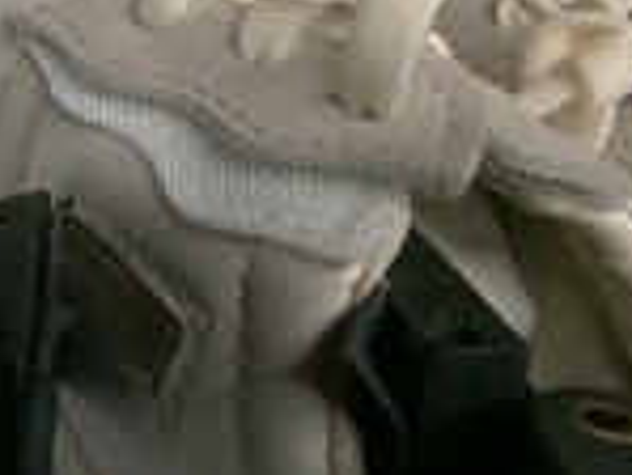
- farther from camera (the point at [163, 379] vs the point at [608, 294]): The point at [608, 294].
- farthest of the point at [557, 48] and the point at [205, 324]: The point at [557, 48].
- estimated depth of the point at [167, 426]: 9cm.
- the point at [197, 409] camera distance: 8cm.
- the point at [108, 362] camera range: 9cm.
